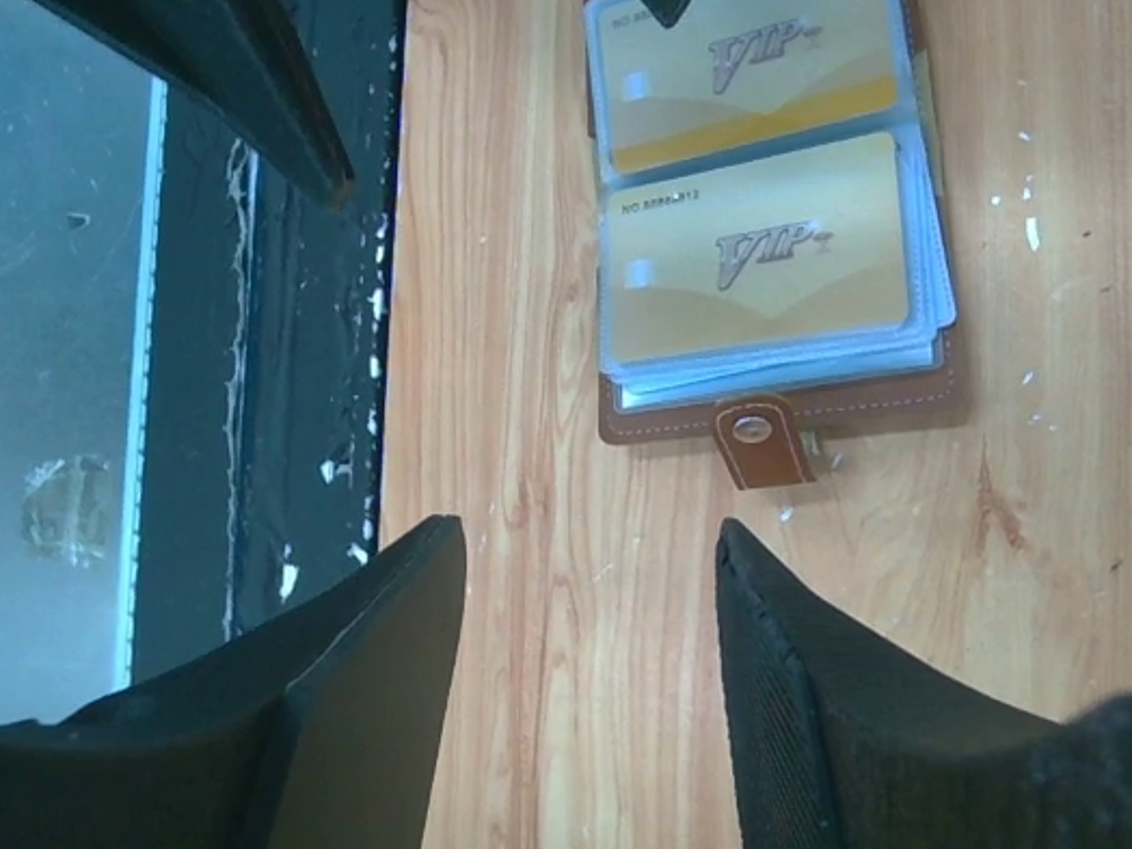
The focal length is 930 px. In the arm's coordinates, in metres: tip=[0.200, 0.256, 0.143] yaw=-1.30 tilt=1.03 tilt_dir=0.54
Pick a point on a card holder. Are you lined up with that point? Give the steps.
Card holder: pixel (871, 381)
Going straight down, the gripper lands at: (782, 532)
Gap right in the image ~ 0.029 m
Gap up in the image ~ 0.040 m
Image right, in the arm's axes = (cos(yaw), sin(yaw)) = (cos(-1.30), sin(-1.30)) = (0.267, -0.964)
Image up, in the arm's axes = (-sin(yaw), cos(yaw)) = (0.964, 0.267)
Move = gap right * image right + gap up * image up = 0.029 * (0.267, -0.964) + 0.040 * (0.964, 0.267) = (0.046, -0.017) m
New position = tip + move = (0.200, 0.256) + (0.046, -0.017) = (0.246, 0.239) m
Distance to move = sqrt(0.046**2 + (-0.017)**2) = 0.049 m
Lined up (within 0.02 m)? 0.049 >= 0.02, so no
